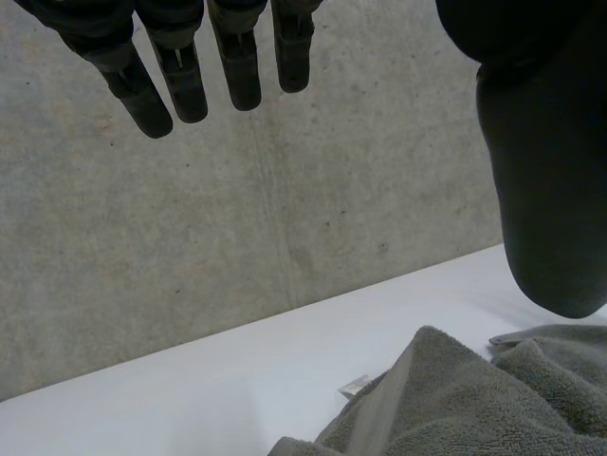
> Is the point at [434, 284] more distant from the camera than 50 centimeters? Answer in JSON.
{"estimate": true}
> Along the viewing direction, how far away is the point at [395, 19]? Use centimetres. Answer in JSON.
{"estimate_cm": 71.7}
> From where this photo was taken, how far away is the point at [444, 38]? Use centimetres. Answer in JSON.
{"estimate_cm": 75.6}
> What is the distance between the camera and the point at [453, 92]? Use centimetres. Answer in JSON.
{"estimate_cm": 78.2}
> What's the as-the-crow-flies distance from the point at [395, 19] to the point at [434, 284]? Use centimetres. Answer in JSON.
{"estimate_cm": 52.4}
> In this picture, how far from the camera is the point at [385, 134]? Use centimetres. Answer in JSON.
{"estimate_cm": 75.1}
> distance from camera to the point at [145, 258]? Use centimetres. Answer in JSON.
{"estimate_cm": 65.0}
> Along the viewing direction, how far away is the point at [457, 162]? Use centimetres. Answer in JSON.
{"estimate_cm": 81.4}
